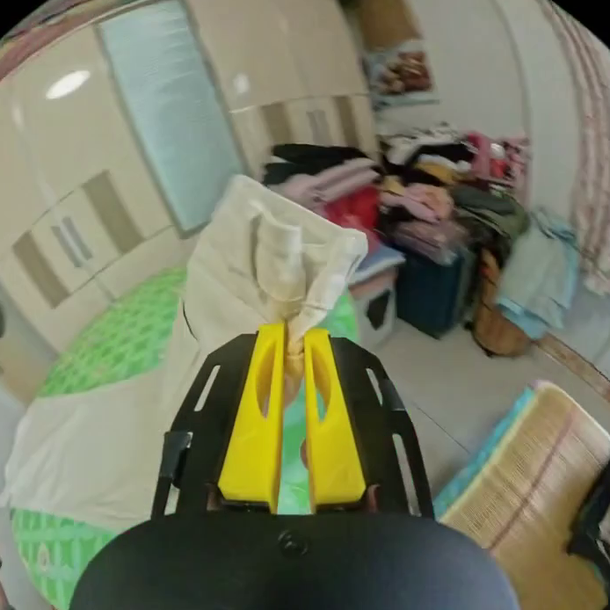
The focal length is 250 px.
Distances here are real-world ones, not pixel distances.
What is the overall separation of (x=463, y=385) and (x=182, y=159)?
1.887 metres

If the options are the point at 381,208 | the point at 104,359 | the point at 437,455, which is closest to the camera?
the point at 104,359

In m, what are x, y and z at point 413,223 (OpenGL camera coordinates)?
(0.581, 0.461, -1.256)

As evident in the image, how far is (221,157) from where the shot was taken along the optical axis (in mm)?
1151

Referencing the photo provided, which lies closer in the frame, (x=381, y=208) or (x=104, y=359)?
(x=104, y=359)

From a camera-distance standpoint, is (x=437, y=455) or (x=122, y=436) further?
(x=437, y=455)

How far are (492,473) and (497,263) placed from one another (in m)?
1.059

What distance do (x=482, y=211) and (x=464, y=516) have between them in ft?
4.170

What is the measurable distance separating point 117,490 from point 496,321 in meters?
1.640

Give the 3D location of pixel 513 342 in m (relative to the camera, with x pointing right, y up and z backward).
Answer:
(1.170, -0.141, -1.078)

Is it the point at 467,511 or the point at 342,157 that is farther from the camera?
the point at 342,157

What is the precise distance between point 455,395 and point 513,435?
0.737 meters

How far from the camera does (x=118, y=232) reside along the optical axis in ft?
3.318

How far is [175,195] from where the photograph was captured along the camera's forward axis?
110.9 cm

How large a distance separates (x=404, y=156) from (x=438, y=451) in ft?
5.061

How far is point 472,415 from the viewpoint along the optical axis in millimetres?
1008

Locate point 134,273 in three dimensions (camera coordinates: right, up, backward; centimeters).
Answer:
(-89.1, 20.6, -113.1)

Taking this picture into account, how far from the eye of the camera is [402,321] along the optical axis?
65.98 inches

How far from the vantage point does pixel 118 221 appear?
99.2 centimetres

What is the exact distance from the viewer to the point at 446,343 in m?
1.418

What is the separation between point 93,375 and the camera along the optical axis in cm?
52.7

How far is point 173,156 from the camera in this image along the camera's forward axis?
1022mm

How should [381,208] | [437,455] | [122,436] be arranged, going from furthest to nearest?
[381,208] > [437,455] > [122,436]
